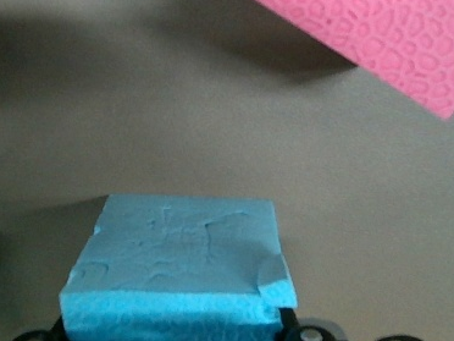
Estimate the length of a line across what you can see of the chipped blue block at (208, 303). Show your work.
Physical span ≈ 5.8 cm
Opposite edges: (61, 303), (295, 303)
Apparent span = 295 − 61 = 234 px
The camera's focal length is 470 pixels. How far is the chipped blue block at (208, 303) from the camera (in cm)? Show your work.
Depth = focal length × physical span / apparent span = 470 × 5.8 / 234 = 11.6 cm
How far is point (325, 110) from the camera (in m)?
0.163
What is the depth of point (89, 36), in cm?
15.4
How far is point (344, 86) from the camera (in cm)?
16.0
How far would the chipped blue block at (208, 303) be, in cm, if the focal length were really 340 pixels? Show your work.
Depth = focal length × physical span / apparent span = 340 × 5.8 / 234 = 8.4 cm
